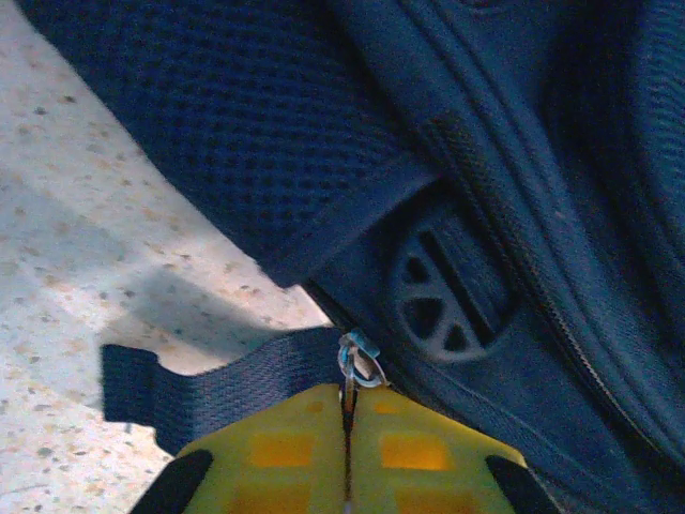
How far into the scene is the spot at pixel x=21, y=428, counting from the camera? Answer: 126 millimetres
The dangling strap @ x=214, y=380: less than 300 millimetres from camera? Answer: yep
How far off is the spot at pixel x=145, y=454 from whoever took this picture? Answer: 138 millimetres
